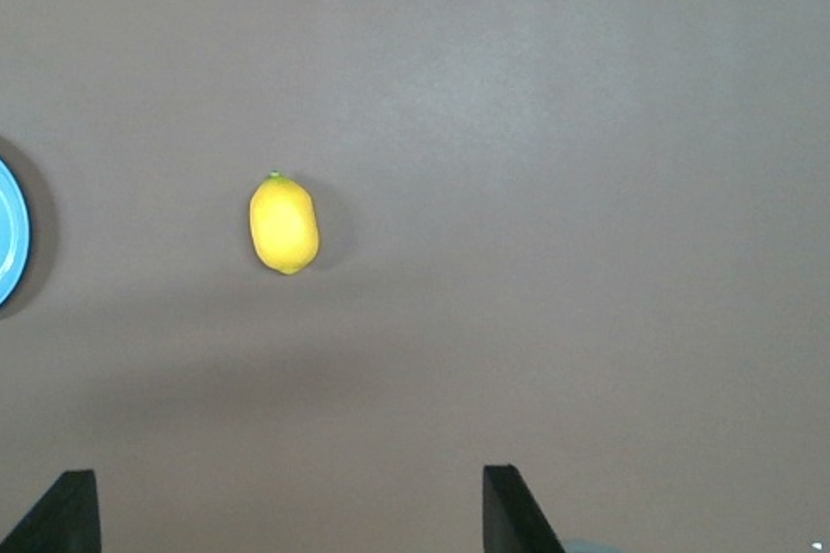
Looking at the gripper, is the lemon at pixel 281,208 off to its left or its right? left
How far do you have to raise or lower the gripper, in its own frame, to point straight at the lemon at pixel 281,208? Up 3.8 centimetres
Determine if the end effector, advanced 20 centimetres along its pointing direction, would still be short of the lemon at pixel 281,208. Yes
